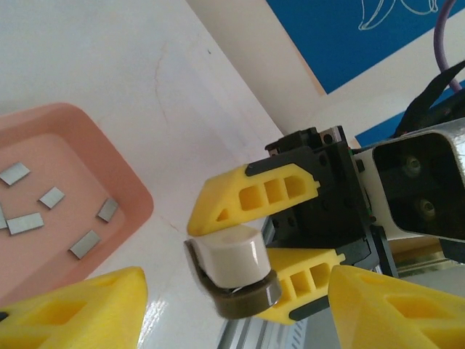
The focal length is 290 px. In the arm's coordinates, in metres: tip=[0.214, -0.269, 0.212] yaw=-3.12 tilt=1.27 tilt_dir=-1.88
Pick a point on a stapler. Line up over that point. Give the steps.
Stapler: pixel (230, 254)
Spot straight below the gripper: (221, 285)
Error right in the image ≈ -0.001 m
Error up in the image ≈ 0.009 m
Image right, in the arm's axes = (cos(yaw), sin(yaw)) = (cos(-3.12), sin(-3.12)) = (-1.000, -0.022)
Image up, in the arm's axes = (-sin(yaw), cos(yaw)) = (0.022, -1.000)
Move = error right × image right + error up × image up = -0.001 × (-1.000, -0.022) + 0.009 × (0.022, -1.000) = (0.001, -0.009) m
Goal = tip + move = (0.214, -0.269) + (0.001, -0.009) = (0.215, -0.278) m
Length of the move = √(0.001² + (-0.009)²) = 0.009 m
Lined up to begin with (within 0.02 m)? 0.009 < 0.02, so yes
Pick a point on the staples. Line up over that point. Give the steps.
Staples: pixel (53, 196)
Spot straight below the gripper: (221, 285)
Error right in the image ≈ -0.035 m
Error up in the image ≈ 0.108 m
Image right, in the arm's axes = (cos(yaw), sin(yaw)) = (cos(-3.12), sin(-3.12)) = (-1.000, -0.022)
Image up, in the arm's axes = (-sin(yaw), cos(yaw)) = (0.022, -1.000)
Move = error right × image right + error up × image up = -0.035 × (-1.000, -0.022) + 0.108 × (0.022, -1.000) = (0.037, -0.107) m
Goal = tip + move = (0.214, -0.269) + (0.037, -0.107) = (0.251, -0.376) m
Length of the move = √(0.037² + (-0.107)²) = 0.113 m
Lined up to begin with (within 0.02 m)? 0.113 ≥ 0.02, so no
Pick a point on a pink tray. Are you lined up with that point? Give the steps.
Pink tray: pixel (134, 196)
Spot straight below the gripper: (221, 285)
Error right in the image ≈ 0.028 m, ignoring height (the point only appears left of the landing spot because of the viewpoint)
Error up in the image ≈ 0.128 m
Image right, in the arm's axes = (cos(yaw), sin(yaw)) = (cos(-3.12), sin(-3.12)) = (-1.000, -0.022)
Image up, in the arm's axes = (-sin(yaw), cos(yaw)) = (0.022, -1.000)
Move = error right × image right + error up × image up = 0.028 × (-1.000, -0.022) + 0.128 × (0.022, -1.000) = (-0.025, -0.129) m
Goal = tip + move = (0.214, -0.269) + (-0.025, -0.129) = (0.189, -0.398) m
Length of the move = √((-0.025)² + (-0.129)²) = 0.131 m
Lined up (within 0.02 m)? 0.131 ≥ 0.02, so no
